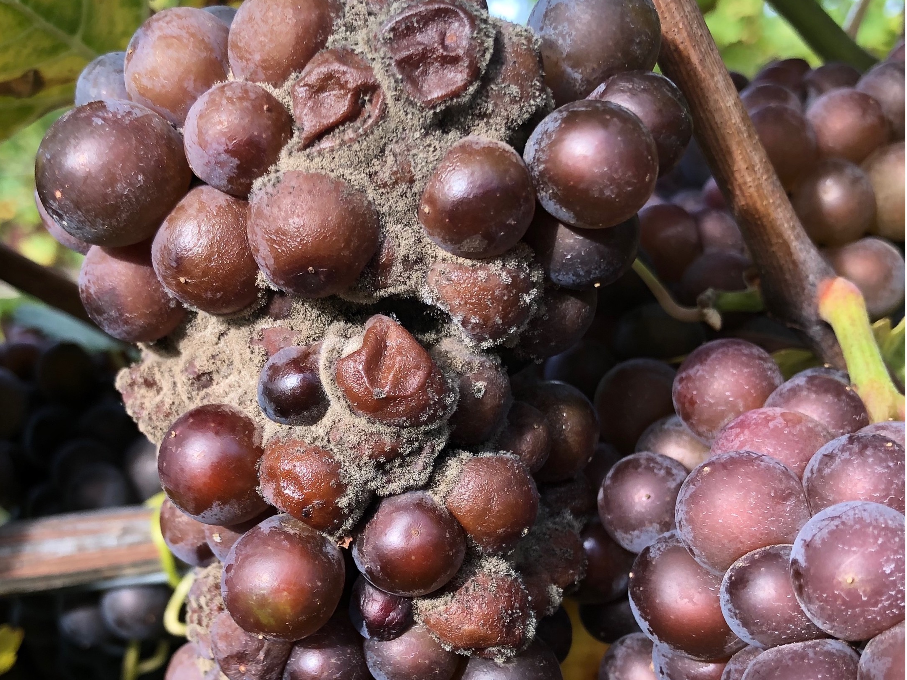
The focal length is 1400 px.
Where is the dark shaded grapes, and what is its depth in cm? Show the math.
Pixel: (110, 171)
Endpoints: (39, 193), (183, 151)
Apparent size = √((183 − 39)² + (193 − 151)²) = 150 px
Real size ≈ 1.8 cm
Depth = focal length × real size / apparent size = 1400 × 1.8 / 150 = 16.8 cm
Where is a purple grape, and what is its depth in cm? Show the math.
Pixel: (738, 507)
Endpoints: (678, 528), (802, 486)
Apparent size = √((802 − 678)² + (528 − 486)²) = 131 px
Real size ≈ 1.6 cm
Depth = focal length × real size / apparent size = 1400 × 1.6 / 131 = 17.1 cm
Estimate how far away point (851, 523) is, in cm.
15.7
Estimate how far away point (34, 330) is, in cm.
28.9
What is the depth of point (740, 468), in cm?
16.9
